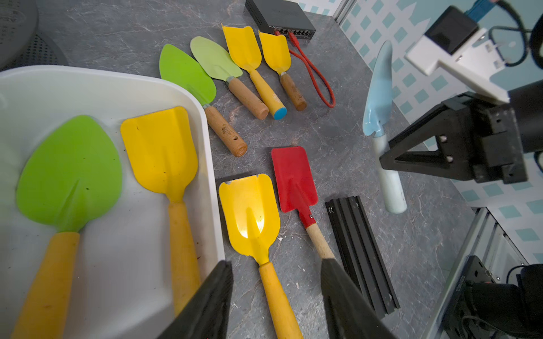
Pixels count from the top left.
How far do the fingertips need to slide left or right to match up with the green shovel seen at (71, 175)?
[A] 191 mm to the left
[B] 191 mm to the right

[A] 191 mm to the left

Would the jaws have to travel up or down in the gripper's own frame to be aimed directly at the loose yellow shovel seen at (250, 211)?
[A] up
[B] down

[B] down

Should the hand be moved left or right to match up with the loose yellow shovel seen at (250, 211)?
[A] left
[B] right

[A] left

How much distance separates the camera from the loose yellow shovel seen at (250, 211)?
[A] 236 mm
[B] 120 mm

[A] 236 mm

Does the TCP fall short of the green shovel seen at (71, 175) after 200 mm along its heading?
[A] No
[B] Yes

[A] No

